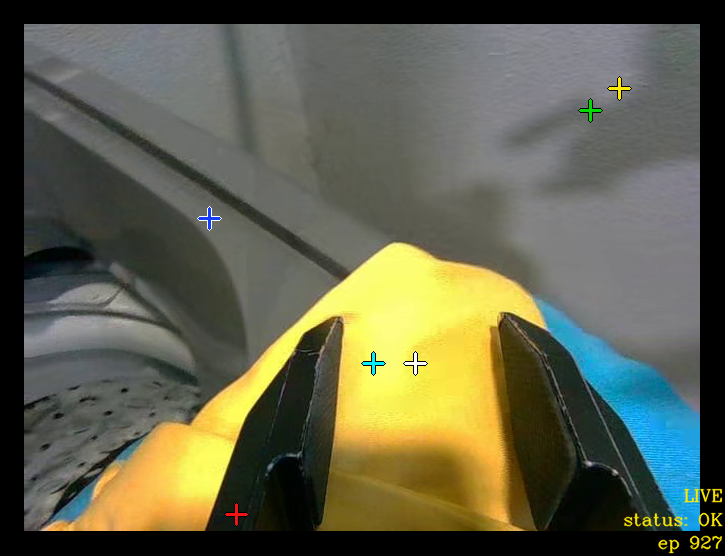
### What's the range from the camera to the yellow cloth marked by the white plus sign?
around 11.4 cm

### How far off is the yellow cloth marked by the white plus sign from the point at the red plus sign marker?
around 6.2 cm

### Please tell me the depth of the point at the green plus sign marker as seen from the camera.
around 40.8 cm

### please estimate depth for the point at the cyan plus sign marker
around 11.5 cm

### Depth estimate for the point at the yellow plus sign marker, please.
around 38.2 cm

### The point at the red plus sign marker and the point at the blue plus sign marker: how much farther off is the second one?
around 9.3 cm

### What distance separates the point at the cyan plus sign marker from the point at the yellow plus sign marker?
around 40.1 cm

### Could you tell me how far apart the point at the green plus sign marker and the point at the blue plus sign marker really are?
around 39.7 cm

